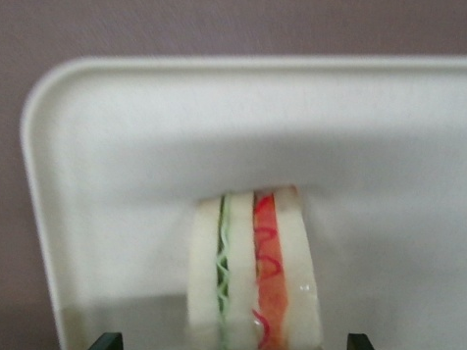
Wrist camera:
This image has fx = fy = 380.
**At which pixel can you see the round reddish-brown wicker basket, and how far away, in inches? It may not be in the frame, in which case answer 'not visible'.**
not visible

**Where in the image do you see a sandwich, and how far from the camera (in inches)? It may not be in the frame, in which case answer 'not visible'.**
(256, 311), 5.6 inches

